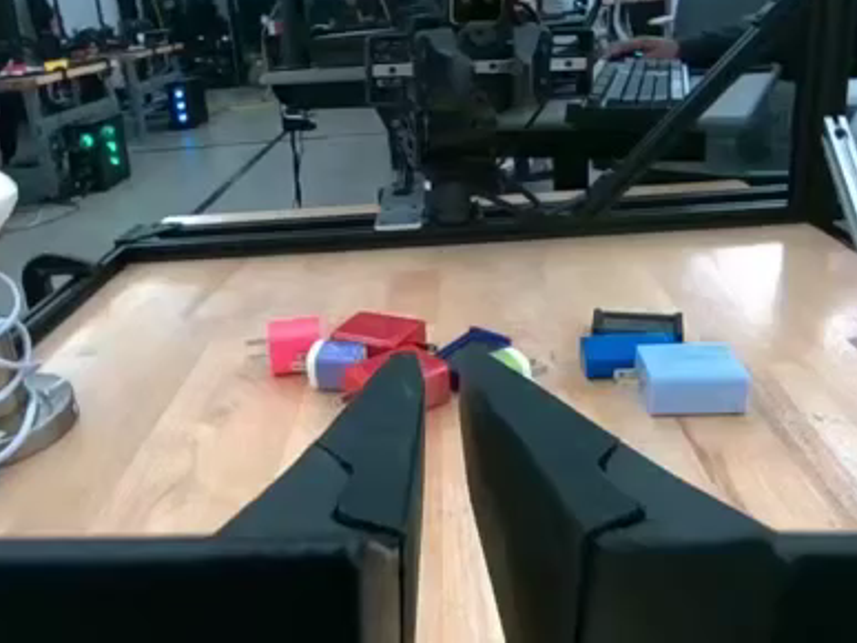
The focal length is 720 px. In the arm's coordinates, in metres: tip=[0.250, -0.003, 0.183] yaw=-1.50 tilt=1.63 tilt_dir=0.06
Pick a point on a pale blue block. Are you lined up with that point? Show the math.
Pale blue block: pixel (696, 378)
Going straight down, the gripper lands: below the picture
Error right in the picture ~ 0.166 m
Error up in the picture ~ 0.278 m
Picture right, in the arm's axes = (cos(yaw), sin(yaw)) = (cos(-1.50), sin(-1.50)) = (0.071, -0.997)
Picture up, in the arm's axes = (-sin(yaw), cos(yaw)) = (0.997, 0.071)
Move = error right * picture right + error up * picture up = 0.166 * (0.071, -0.997) + 0.278 * (0.997, 0.071) = (0.289, -0.146) m
New position = tip + move = (0.250, -0.003) + (0.289, -0.146) = (0.539, -0.149) m
Distance to move = sqrt(0.289**2 + (-0.146)**2) = 0.324 m
Lined up (within 0.02 m)? 0.324 >= 0.02, so no
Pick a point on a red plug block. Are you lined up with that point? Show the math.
Red plug block: pixel (379, 331)
Going straight down, the gripper lands: below the picture
Error right in the picture ~ -0.017 m
Error up in the picture ~ 0.358 m
Picture right, in the arm's axes = (cos(yaw), sin(yaw)) = (cos(-1.50), sin(-1.50)) = (0.071, -0.997)
Picture up, in the arm's axes = (-sin(yaw), cos(yaw)) = (0.997, 0.071)
Move = error right * picture right + error up * picture up = -0.017 * (0.071, -0.997) + 0.358 * (0.997, 0.071) = (0.356, 0.042) m
New position = tip + move = (0.250, -0.003) + (0.356, 0.042) = (0.606, 0.039) m
Distance to move = sqrt(0.356**2 + 0.042**2) = 0.358 m
Lined up (within 0.02 m)? 0.358 >= 0.02, so no
